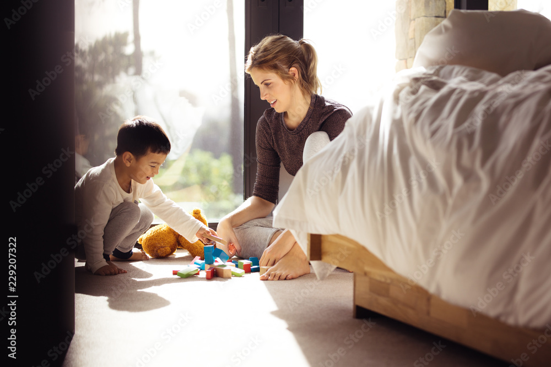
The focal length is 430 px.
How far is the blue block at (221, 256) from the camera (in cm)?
174.3
